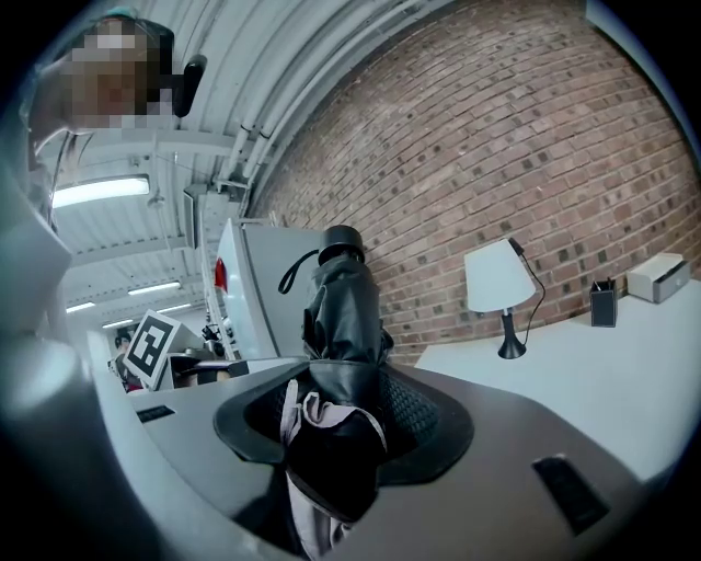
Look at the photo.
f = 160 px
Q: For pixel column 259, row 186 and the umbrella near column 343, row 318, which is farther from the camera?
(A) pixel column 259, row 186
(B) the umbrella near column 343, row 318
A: (A) pixel column 259, row 186
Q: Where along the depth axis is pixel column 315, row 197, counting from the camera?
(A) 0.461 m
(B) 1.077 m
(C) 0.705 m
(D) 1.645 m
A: (B) 1.077 m
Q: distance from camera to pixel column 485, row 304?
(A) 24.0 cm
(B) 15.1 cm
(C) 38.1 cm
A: (C) 38.1 cm
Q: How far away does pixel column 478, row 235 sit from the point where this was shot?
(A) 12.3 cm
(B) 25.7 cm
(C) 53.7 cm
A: (C) 53.7 cm
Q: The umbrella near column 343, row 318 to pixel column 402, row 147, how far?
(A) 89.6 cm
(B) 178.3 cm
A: (A) 89.6 cm
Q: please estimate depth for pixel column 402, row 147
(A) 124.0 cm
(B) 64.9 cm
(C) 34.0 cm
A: (B) 64.9 cm
